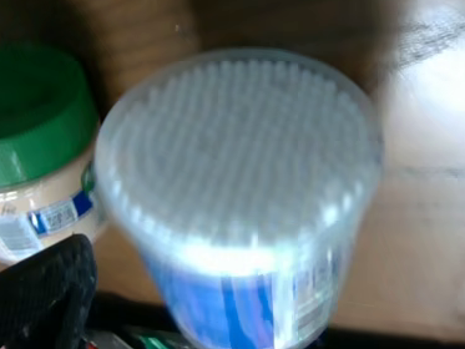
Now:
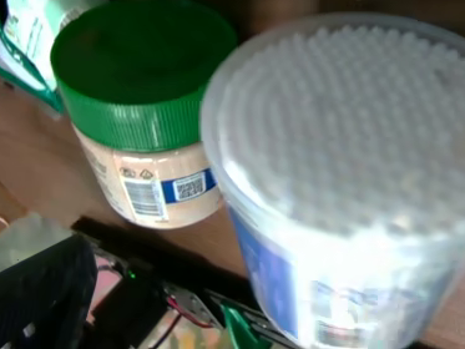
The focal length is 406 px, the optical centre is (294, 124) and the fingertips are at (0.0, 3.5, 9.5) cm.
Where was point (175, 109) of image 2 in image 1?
[32, 140]
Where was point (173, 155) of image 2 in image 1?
[38, 184]
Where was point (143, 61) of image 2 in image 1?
out of view
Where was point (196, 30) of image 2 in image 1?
[44, 70]
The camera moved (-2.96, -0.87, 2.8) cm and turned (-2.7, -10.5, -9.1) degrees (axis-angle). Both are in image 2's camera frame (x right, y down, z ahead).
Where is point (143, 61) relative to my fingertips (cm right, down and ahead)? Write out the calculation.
Same point in image 1: out of view, so can't triangulate
Depth: about 13.9 cm
Right of the camera = (x - centre x) * depth / focal length = (143 - 294) * 13.9 / 406 = -5.2 cm
Down from the camera = (y - centre y) * depth / focal length = (61 - 124) * 13.9 / 406 = -2.2 cm
Offset = (right, down, depth) - fingertips = (-5.2, -2.2, 13.9) - (0.0, 3.5, 9.5) = (-5.2, -5.7, 4.4) cm
If I closed now, would that point be between the fingertips? no
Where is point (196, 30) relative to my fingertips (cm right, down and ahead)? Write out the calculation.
Same point in image 1: (44, 70)
Lens distortion: small
With the camera's turn undone = (44, 70) rotated by (2.7, 10.5, 9.1) degrees = (147, 26)
Disparity in x = 147 - 196 = -49 px
Pixels from centre = 147 - 294 = -147 px
Depth = (focal length * move right - pixels from centre * move ahead) / disparity = (406 * (-2.96) - (-147) * 2.8) / (-49) = (-1201.76 - (-411.6)) / (-49) = -790.16 / (-49) = 16.1 cm
Right of the camera = (x - centre x) * depth / focal length = (196 - 294) * 16.1 / 406 = -3.9 cm
Down from the camera = (y - centre y) * depth / focal length = (30 - 124) * 16.1 / 406 = -3.7 cm
Offset = (right, down, depth) - fingertips = (-3.9, -3.7, 16.1) - (0.0, 3.5, 9.5) = (-3.9, -7.2, 6.6) cm
If I closed now, would that point be between the fingertips? no
